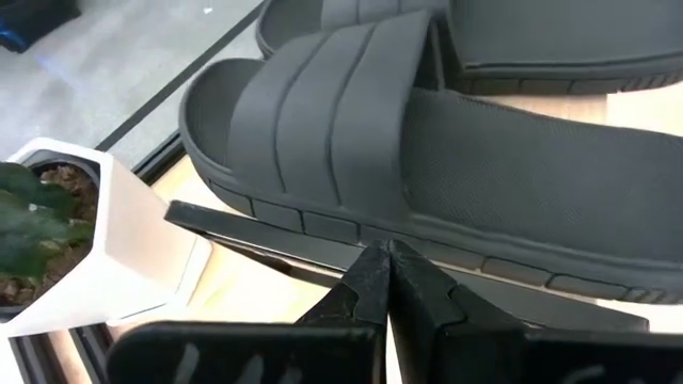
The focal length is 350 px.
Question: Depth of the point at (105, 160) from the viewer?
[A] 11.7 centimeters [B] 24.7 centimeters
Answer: B

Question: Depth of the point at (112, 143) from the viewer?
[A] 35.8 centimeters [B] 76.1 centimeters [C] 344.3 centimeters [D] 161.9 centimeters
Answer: D

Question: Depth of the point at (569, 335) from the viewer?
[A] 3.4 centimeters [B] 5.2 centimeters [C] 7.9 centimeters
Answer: A

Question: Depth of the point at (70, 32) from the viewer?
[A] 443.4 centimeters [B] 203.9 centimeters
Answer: B

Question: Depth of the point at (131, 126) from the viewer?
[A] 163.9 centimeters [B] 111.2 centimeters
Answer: A

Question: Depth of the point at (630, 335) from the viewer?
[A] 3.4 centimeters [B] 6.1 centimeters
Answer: A

